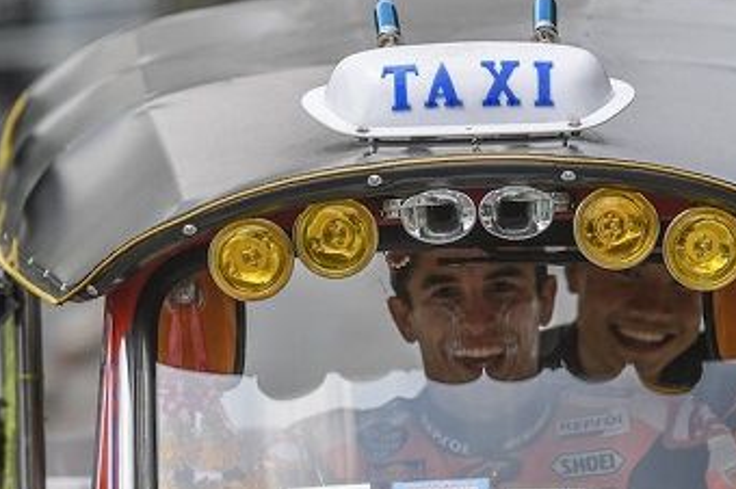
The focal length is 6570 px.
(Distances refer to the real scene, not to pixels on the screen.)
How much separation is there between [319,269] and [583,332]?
1.79 feet

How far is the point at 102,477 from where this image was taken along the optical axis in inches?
373

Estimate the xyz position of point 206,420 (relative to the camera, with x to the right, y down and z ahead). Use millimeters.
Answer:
(-232, 254, 9465)

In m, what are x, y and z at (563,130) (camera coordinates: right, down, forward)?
(0.27, -0.16, 8.98)

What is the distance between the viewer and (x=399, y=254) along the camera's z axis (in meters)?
9.36

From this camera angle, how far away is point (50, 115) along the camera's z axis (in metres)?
11.1

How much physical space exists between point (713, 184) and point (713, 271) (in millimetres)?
266

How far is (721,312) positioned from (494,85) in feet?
2.07

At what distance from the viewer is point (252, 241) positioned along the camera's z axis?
30.0 feet

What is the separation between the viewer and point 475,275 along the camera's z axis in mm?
9399

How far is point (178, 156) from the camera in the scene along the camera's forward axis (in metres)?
9.45

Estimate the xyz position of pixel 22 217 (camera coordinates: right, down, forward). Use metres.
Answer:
(-0.52, -0.04, 9.91)

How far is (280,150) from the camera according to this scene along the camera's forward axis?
923 cm

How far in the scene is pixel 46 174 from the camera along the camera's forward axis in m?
10.1

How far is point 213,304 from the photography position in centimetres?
946

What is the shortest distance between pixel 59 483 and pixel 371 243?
2.07 meters

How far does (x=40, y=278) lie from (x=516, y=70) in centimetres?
77

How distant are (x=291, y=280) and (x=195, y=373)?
0.19 metres
